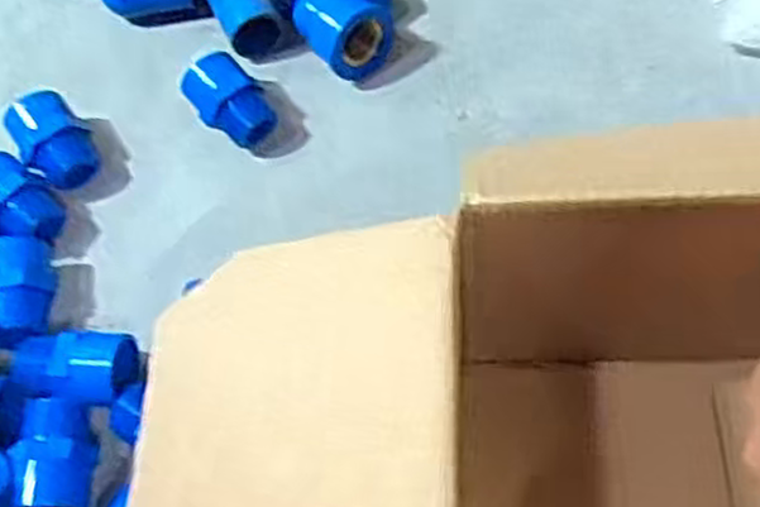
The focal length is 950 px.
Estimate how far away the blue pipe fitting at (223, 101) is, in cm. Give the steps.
Edge pixels: (192, 62), (266, 139)
True size ≈ 5.4 cm
Size in the image = sqrt((266 - 192)^2 + (139 - 62)^2) = 107 px
Depth = focal length * true size / size in the image = 950 * 5.4 / 107 = 47.9 cm
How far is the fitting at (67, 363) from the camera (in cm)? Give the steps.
Edge pixels: (11, 361), (140, 372)
True size ≈ 5.5 cm
Size in the image = sqrt((140 - 11)^2 + (372 - 361)^2) = 129 px
Depth = focal length * true size / size in the image = 950 * 5.5 / 129 = 40.5 cm
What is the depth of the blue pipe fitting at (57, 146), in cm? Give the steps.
Edge pixels: (16, 98), (86, 183)
True size ≈ 5.4 cm
Size in the image = sqrt((86 - 16)^2 + (183 - 98)^2) = 110 px
Depth = focal length * true size / size in the image = 950 * 5.4 / 110 = 46.6 cm
